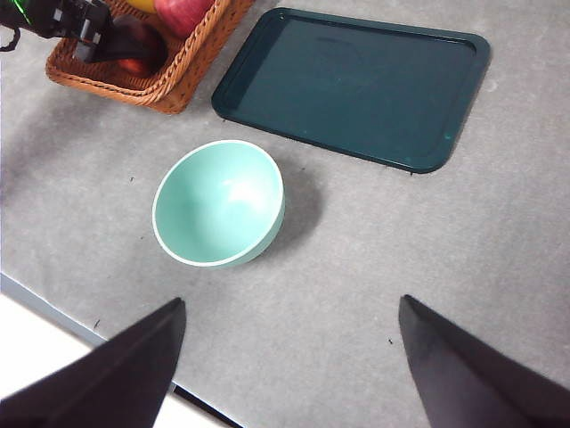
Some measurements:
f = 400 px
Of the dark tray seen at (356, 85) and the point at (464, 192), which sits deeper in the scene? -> the dark tray seen at (356, 85)
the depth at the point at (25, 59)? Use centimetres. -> 60.4 cm
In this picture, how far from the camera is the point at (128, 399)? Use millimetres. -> 88 mm
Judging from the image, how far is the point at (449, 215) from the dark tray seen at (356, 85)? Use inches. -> 6.7 in
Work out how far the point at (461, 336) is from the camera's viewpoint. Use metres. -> 0.094 m
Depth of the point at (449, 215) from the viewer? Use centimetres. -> 34.3 cm
